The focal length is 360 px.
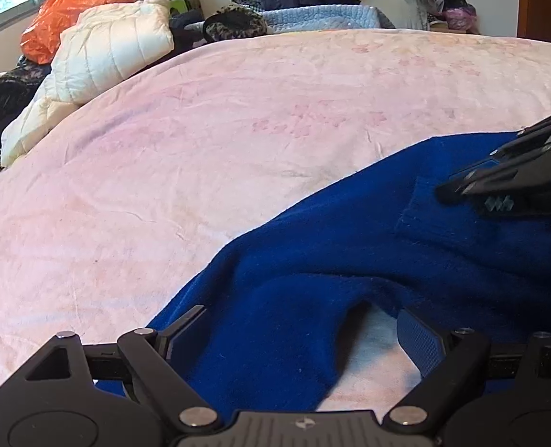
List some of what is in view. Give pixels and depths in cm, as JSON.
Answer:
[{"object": "white quilted jacket", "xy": [113, 47], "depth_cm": 63.3}, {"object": "orange plastic bag", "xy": [69, 8], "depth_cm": 74.8}, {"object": "pink bedsheet", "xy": [212, 123], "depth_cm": 40.5}, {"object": "deep blue knit garment", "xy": [356, 242], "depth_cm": 19.7}]

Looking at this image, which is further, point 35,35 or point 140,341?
point 35,35

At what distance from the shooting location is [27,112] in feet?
1.99

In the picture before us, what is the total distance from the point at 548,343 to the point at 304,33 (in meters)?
0.73

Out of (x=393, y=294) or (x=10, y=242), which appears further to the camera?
(x=10, y=242)

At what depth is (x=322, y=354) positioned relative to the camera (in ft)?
0.56

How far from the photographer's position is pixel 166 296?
0.23 m

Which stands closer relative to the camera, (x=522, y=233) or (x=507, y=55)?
(x=522, y=233)

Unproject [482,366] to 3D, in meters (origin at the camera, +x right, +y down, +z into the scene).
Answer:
(0.052, 0.037, 0.075)

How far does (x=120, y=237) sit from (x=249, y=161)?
0.14m

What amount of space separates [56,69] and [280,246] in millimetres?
753

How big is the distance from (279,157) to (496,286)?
221 millimetres

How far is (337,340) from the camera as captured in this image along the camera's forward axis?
186 mm

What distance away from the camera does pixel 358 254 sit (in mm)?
186

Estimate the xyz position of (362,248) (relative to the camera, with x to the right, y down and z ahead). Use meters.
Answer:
(0.047, 0.013, 0.190)

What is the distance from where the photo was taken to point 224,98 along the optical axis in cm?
45.2

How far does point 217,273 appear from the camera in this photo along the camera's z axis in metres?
0.20

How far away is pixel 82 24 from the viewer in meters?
0.69
